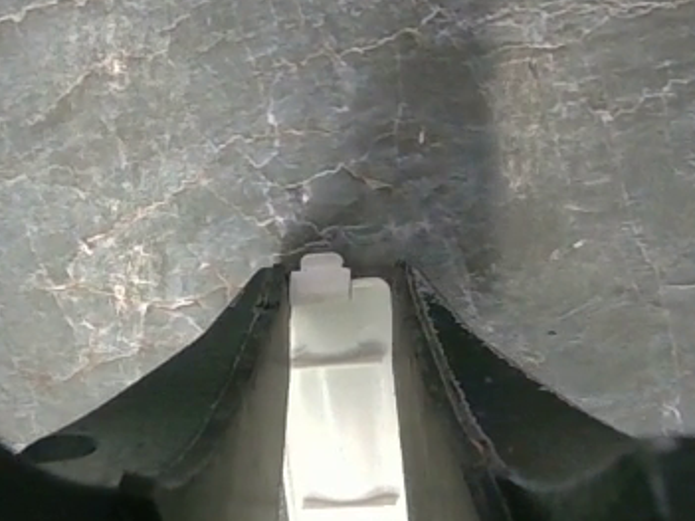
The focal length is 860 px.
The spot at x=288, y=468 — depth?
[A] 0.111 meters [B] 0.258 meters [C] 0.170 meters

[C] 0.170 meters

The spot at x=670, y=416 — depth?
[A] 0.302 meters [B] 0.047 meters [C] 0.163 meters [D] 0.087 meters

[C] 0.163 meters

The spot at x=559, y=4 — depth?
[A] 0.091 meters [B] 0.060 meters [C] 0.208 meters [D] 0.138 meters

[D] 0.138 meters

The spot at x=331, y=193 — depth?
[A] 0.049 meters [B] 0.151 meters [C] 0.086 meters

[B] 0.151 meters

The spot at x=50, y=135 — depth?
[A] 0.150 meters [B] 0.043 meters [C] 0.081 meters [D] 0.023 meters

[A] 0.150 meters

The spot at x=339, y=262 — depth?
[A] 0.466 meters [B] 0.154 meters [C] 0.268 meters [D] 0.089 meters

[B] 0.154 meters

